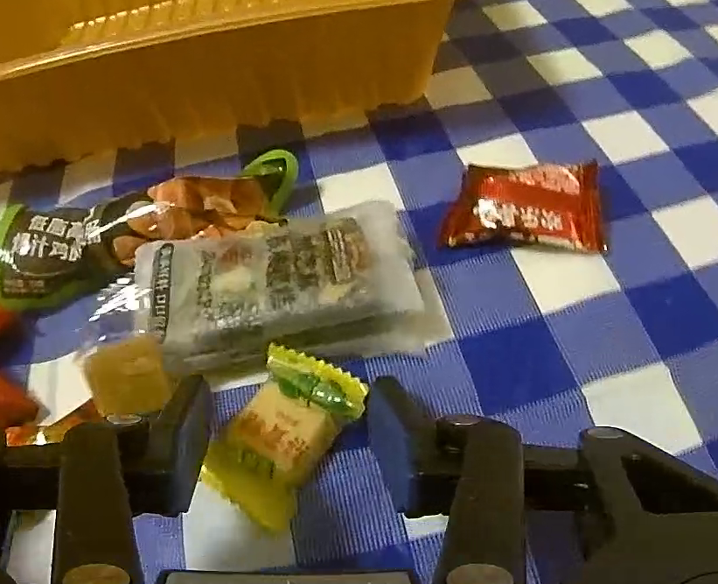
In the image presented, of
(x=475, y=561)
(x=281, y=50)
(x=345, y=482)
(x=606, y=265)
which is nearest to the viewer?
(x=475, y=561)

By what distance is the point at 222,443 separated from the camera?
161mm

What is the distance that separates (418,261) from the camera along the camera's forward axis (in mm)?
210

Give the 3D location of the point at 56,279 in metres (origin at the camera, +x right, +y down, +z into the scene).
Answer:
(-0.103, -0.003, 0.208)

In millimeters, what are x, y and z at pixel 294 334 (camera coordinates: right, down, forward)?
(-18, 12, 180)

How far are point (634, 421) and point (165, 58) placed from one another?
0.659ft

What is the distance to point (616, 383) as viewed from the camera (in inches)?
6.78

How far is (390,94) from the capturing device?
262 millimetres

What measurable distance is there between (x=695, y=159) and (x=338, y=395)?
0.17m

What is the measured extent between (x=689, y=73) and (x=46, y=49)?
0.37 meters

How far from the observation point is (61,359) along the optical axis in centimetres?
20.1

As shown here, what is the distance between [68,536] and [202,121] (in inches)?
8.99

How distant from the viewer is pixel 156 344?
0.17 metres

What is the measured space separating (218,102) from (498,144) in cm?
11.5

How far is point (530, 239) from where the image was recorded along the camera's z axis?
20.5 centimetres

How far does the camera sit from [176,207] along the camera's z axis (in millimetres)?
204

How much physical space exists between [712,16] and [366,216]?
0.25 metres

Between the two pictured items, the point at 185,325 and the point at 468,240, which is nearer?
the point at 185,325

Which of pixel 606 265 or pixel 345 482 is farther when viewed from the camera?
pixel 606 265

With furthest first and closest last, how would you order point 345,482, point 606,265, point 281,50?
1. point 281,50
2. point 606,265
3. point 345,482

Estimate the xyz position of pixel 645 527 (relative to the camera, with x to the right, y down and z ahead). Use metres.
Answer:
(0.033, 0.027, 0.067)

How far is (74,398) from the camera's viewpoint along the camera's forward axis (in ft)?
0.62

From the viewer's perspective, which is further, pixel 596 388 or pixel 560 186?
pixel 560 186
